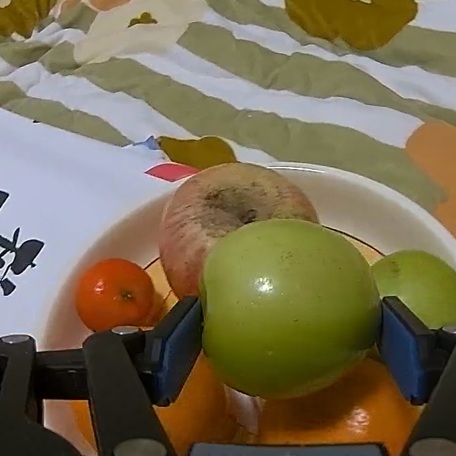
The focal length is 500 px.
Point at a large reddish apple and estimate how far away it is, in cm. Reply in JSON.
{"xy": [211, 205], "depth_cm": 20.4}
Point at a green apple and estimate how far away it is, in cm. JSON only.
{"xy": [290, 316], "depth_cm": 11.9}
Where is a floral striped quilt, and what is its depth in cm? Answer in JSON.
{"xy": [413, 56], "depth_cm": 69.1}
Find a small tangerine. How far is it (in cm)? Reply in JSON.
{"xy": [114, 294], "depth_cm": 21.5}
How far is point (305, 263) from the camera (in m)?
0.125
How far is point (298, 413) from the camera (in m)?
0.159
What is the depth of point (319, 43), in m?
0.787
